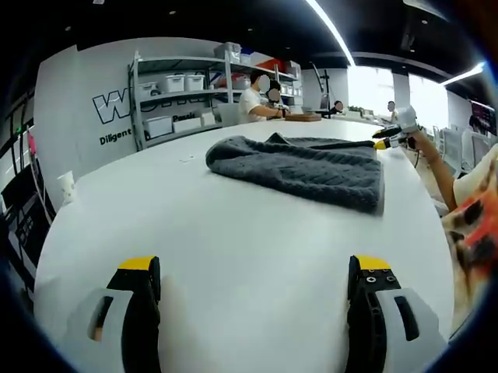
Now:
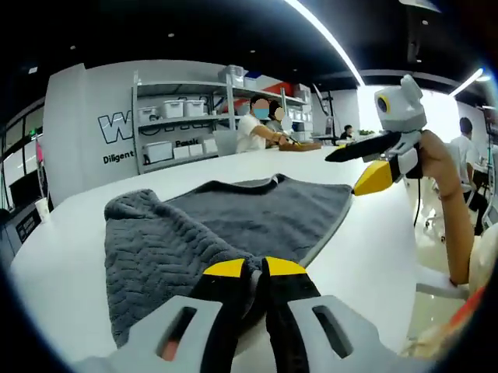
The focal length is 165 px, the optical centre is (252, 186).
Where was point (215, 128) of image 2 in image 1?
[211, 102]
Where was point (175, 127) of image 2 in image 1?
[172, 102]
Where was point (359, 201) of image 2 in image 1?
[378, 153]
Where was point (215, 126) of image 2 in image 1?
[211, 100]
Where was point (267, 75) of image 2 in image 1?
[259, 52]
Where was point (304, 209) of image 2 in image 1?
[355, 152]
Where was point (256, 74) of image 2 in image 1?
[249, 51]
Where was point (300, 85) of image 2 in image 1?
[291, 62]
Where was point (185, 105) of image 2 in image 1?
[186, 79]
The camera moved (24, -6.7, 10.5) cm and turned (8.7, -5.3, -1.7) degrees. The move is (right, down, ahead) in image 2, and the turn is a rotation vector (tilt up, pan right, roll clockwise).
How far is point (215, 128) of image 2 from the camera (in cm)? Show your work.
In image 1: (211, 102)
Lens distortion: too large to triangulate
Depth ≈ 299.3 cm
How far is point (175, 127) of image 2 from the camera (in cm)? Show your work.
In image 1: (172, 102)
Lens distortion: too large to triangulate
Depth ≈ 246.1 cm
